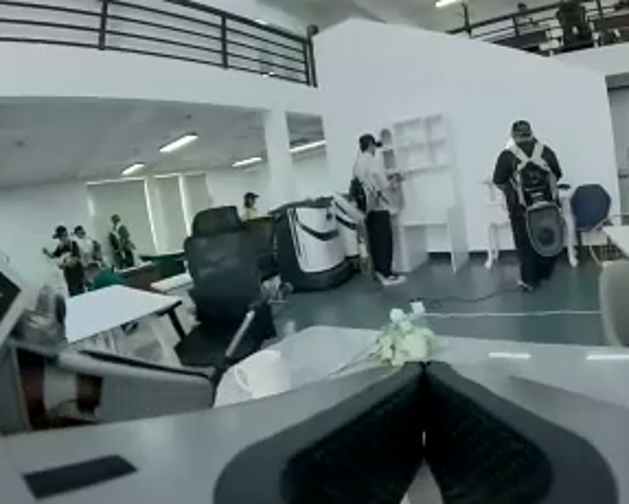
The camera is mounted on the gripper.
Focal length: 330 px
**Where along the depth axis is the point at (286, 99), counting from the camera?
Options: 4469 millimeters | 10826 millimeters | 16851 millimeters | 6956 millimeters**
4469 millimeters

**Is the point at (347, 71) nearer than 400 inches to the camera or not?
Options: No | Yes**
Yes

